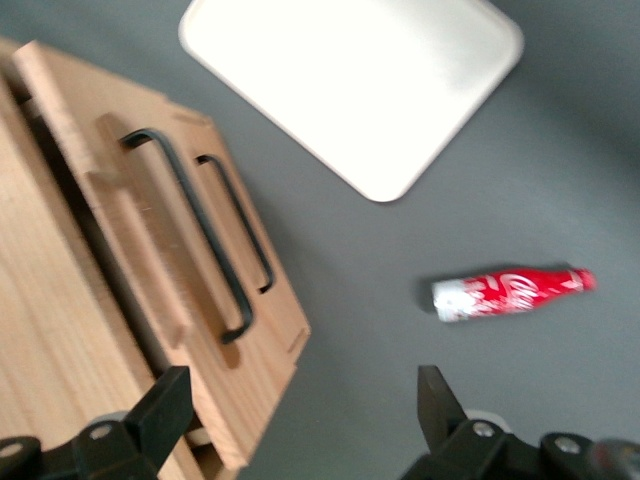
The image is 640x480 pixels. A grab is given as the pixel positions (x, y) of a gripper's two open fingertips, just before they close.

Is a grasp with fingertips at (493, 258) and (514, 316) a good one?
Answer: Yes

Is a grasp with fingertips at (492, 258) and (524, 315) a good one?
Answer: Yes

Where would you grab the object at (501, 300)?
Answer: [[483, 260], [508, 317]]

